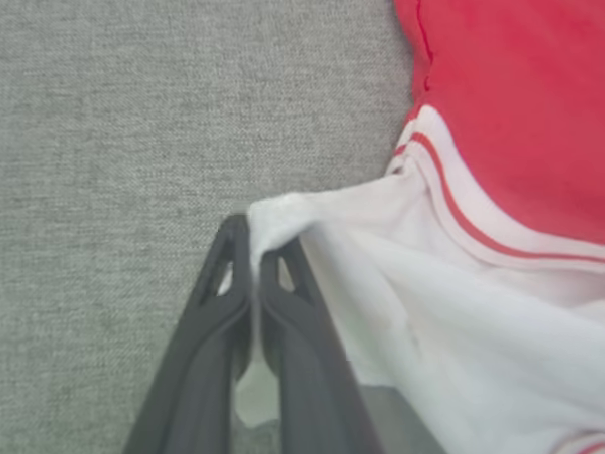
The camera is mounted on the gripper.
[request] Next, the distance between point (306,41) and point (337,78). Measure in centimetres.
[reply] Roughly 1.7 cm.
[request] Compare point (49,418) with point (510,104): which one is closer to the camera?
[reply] Point (49,418).
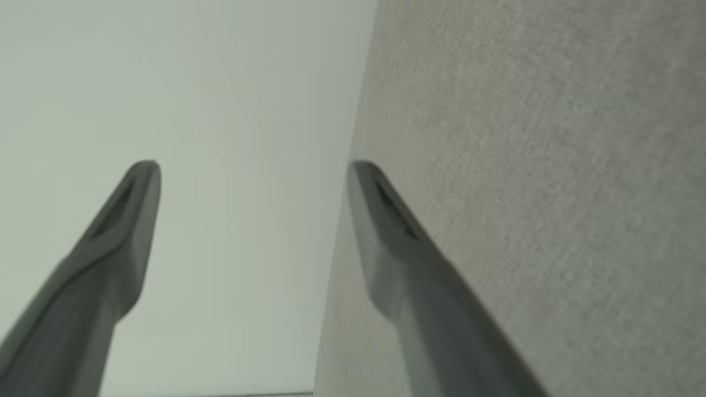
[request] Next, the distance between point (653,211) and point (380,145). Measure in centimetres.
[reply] Roughly 23.3 cm.
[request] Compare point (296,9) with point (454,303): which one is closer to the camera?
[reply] Point (454,303).
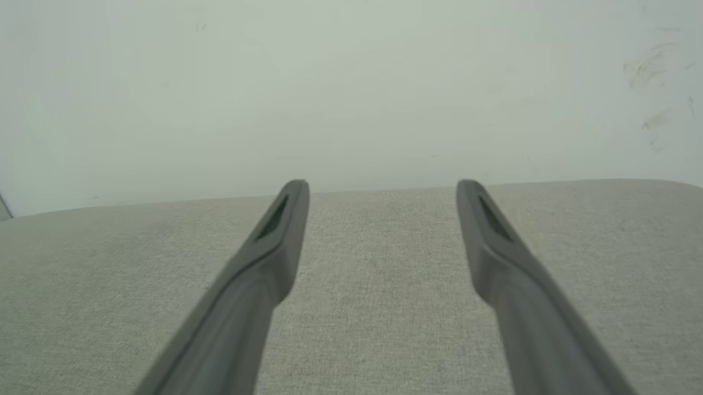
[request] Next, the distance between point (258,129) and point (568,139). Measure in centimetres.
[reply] Roughly 56.8 cm.
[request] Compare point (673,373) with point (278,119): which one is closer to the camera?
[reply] Point (673,373).
